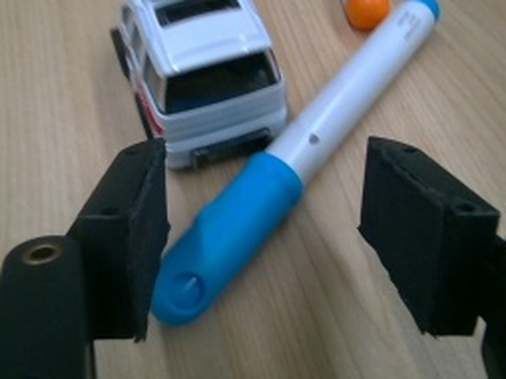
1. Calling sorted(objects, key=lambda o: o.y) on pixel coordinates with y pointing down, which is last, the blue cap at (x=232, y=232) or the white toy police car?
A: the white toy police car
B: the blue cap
B: the blue cap
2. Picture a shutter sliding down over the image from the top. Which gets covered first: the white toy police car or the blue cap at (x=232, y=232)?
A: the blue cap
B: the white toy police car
B: the white toy police car
